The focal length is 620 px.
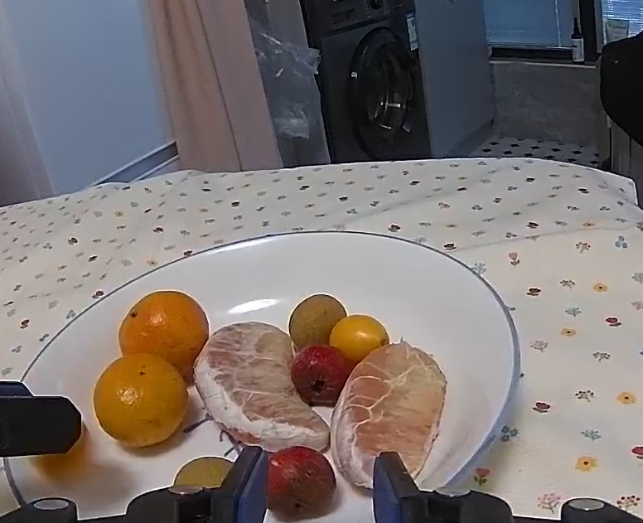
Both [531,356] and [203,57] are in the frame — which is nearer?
[531,356]

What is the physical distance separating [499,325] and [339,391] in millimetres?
69

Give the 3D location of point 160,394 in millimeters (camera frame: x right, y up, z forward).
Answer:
(-64, -52, 234)

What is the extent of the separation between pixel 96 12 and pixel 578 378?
3.766 ft

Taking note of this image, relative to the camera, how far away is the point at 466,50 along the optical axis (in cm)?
238.8

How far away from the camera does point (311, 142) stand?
165.9 centimetres

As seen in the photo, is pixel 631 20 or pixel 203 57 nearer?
pixel 203 57

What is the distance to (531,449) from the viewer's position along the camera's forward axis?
0.210m

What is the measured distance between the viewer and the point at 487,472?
0.205 metres

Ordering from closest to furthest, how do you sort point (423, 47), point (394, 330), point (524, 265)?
point (394, 330) < point (524, 265) < point (423, 47)

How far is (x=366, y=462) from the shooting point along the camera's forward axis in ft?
0.646

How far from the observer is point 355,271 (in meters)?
0.300

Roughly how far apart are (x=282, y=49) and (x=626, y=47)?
82.8cm

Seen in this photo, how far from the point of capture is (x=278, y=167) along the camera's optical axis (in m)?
1.471

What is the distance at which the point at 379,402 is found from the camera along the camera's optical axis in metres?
0.218

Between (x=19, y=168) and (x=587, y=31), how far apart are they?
7.486 feet

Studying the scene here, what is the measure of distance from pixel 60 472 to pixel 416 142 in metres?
2.019

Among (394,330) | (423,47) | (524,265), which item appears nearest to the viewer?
(394,330)

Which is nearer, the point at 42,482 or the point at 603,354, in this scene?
the point at 42,482

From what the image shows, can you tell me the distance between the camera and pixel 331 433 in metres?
0.217

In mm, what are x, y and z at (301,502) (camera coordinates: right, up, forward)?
(-7, -79, 193)

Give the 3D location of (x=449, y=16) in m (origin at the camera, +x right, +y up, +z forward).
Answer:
(0.493, 0.960, 2.239)

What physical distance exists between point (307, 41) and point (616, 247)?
4.715 feet
